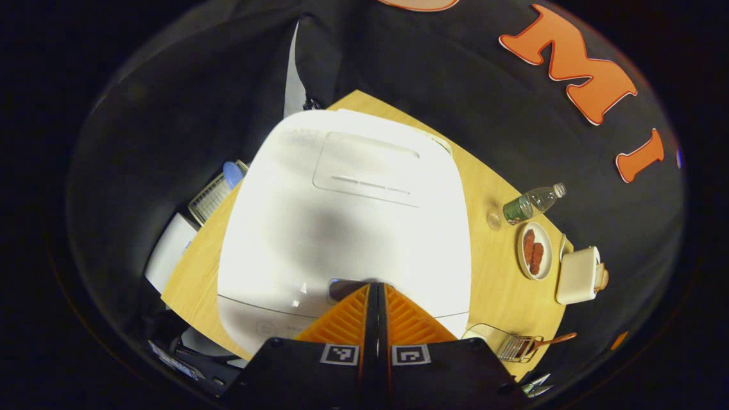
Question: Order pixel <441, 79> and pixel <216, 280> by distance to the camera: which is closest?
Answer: pixel <216, 280>

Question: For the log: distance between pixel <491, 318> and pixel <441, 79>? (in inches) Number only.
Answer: 28.2

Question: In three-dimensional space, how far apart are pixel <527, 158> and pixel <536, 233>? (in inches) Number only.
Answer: 10.9

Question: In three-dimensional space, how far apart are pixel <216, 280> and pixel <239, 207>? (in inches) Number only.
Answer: 9.4

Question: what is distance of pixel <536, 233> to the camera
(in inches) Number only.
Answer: 19.2

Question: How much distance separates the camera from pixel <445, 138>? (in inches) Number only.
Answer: 22.6

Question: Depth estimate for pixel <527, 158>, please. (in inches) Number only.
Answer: 17.8

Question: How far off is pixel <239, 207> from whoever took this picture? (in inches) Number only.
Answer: 6.5

